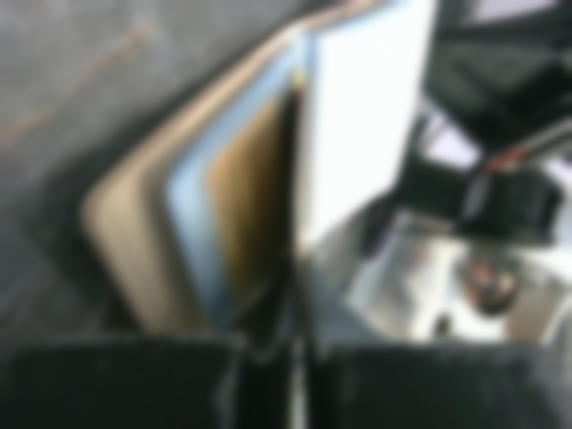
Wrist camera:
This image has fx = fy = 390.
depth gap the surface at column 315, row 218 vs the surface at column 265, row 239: 1.4 in.
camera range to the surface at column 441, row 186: 14.8 in.
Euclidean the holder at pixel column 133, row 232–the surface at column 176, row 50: 1.5 in.
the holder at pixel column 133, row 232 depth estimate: 2.8 in.
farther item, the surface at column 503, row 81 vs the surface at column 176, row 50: The surface at column 503, row 81.
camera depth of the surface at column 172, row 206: 2.9 in.
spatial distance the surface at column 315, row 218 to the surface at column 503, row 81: 5.4 in.
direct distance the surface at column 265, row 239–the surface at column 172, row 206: 2.0 in.
